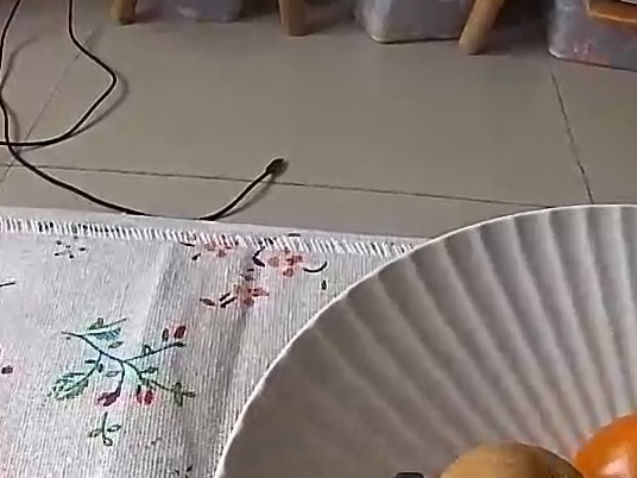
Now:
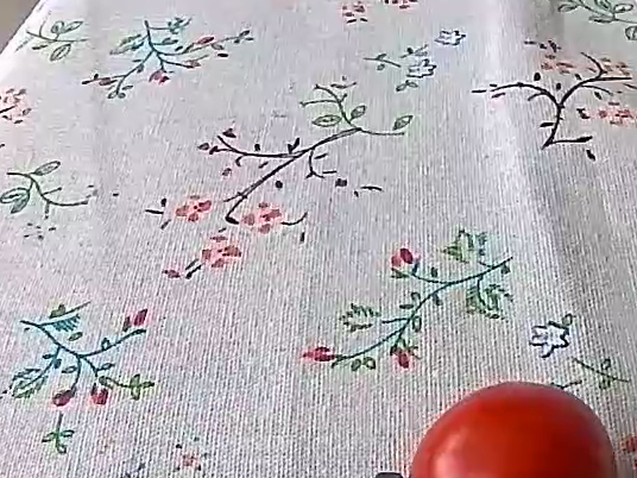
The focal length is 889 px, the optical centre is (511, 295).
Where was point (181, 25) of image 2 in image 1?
out of view
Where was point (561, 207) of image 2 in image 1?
out of view
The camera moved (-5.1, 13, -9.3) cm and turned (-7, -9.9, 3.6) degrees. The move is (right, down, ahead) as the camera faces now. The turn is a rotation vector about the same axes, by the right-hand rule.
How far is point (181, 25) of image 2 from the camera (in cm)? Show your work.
Same point in image 1: out of view, so can't triangulate
Depth ~ 28.3 cm
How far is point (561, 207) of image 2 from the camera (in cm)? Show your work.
Same point in image 1: out of view, so can't triangulate
Depth ~ 22.3 cm
